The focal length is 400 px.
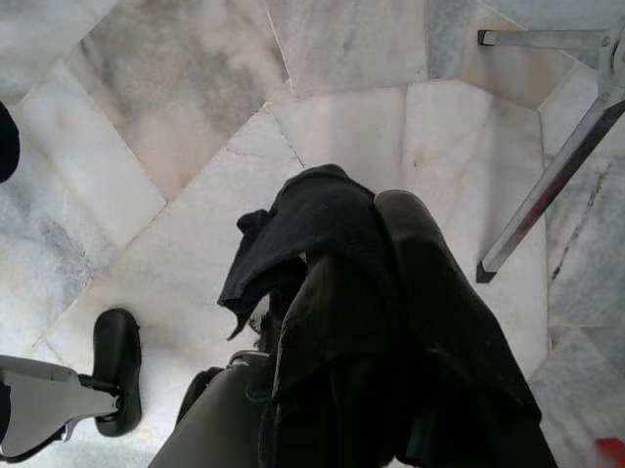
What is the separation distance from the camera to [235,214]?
2.163 ft

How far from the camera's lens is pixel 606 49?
0.41m

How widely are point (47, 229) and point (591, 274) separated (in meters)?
0.92

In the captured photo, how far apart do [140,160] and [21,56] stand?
271 mm

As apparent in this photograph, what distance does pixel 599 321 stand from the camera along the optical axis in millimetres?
674

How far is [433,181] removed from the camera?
0.67m

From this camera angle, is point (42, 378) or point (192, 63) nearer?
point (42, 378)

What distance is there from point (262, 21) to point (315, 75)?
131mm

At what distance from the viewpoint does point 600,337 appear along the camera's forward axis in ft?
2.21

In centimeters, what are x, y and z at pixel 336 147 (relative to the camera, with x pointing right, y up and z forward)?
(4.1, 14.7, 66.8)

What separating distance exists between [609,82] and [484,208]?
30.3 centimetres

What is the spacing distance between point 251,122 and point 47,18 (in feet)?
1.28

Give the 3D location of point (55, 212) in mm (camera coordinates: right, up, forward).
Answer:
(-427, 36, 658)

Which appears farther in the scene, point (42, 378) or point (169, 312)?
point (169, 312)

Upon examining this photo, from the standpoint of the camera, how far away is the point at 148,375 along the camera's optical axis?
650mm

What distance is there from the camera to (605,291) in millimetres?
675

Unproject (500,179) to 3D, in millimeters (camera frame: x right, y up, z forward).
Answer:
(320, 94, 675)

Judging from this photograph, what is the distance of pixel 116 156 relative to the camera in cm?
66.2

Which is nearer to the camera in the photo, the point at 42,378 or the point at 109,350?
the point at 42,378

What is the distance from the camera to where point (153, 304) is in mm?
653

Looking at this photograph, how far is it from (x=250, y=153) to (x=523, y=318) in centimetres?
53.7
